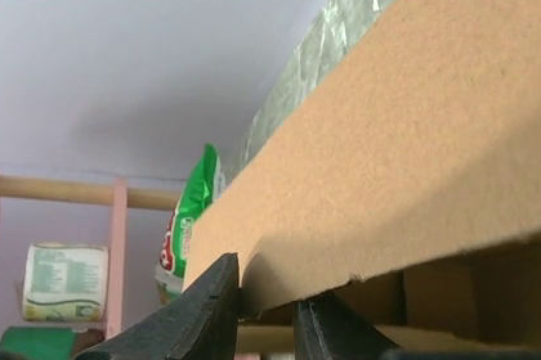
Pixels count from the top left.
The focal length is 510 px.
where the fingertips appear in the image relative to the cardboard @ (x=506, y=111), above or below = below
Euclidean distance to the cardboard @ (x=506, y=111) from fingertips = 87 millimetres
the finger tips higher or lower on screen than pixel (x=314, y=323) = higher
